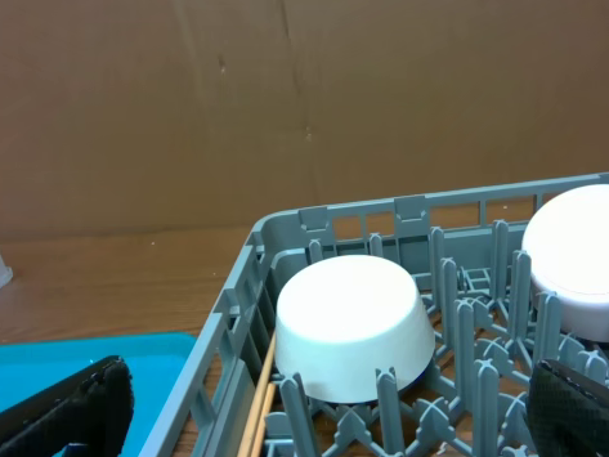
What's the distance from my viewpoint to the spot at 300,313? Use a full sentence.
The z-distance from the camera to the spot at 300,313 is 0.279 m.
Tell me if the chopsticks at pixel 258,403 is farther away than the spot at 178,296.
no
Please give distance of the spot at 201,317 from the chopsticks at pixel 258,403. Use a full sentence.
The chopsticks at pixel 258,403 lie at a distance from the spot at 201,317 of about 0.186 m.
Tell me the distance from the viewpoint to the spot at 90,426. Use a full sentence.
The distance from the camera to the spot at 90,426 is 0.082 m.
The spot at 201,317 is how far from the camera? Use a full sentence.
By my estimate, the spot at 201,317 is 0.465 m from the camera.
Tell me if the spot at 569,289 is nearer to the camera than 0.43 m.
yes
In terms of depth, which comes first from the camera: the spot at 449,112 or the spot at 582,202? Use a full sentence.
Looking at the spot at 449,112 and the spot at 582,202, what sits nearer the lens is the spot at 582,202.
